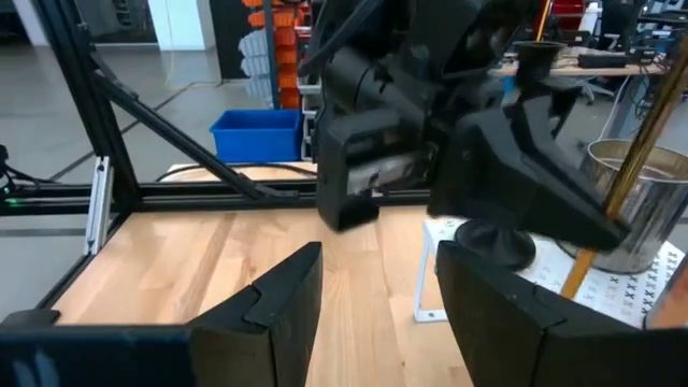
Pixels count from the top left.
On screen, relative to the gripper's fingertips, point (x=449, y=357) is lower.
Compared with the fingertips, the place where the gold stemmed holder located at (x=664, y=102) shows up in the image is higher.
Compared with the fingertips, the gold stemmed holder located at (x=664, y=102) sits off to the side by 4 inches right.
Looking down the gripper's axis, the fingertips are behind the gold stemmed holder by 1 inch.
